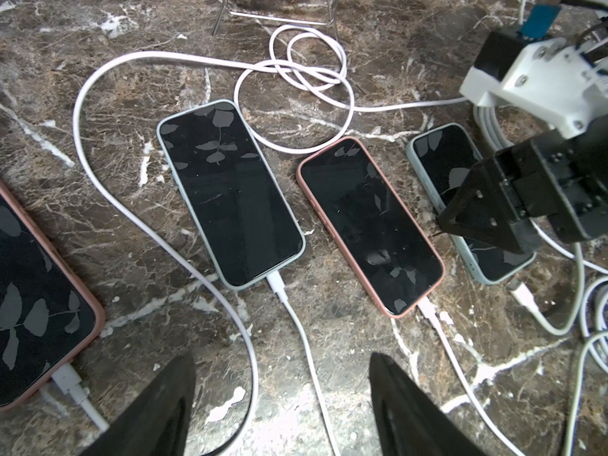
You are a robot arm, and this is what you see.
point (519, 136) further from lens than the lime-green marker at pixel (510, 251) I can't spot any lime-green marker.
How far does the camera sit from point (273, 33)? Tell me briefly. 259 mm, roughly.
